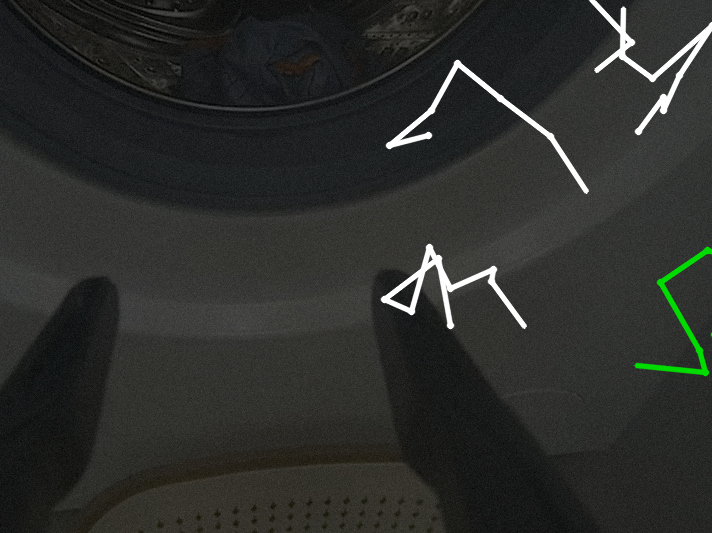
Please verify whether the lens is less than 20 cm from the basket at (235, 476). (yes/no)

No

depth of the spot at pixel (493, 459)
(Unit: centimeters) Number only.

7.5

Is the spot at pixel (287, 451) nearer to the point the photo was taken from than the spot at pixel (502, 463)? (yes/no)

No

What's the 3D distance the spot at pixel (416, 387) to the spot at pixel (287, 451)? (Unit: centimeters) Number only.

31.9

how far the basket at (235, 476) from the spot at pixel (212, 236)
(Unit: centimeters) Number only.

15.0

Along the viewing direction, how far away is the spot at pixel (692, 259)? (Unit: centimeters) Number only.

39.5

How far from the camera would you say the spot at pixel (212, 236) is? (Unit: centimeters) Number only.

31.9

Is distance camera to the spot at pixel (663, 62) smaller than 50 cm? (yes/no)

Yes

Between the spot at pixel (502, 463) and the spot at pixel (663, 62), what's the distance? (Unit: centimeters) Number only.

28.7

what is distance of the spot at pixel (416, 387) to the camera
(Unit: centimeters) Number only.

8.5

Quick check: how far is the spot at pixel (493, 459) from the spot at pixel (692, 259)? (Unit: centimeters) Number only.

36.5

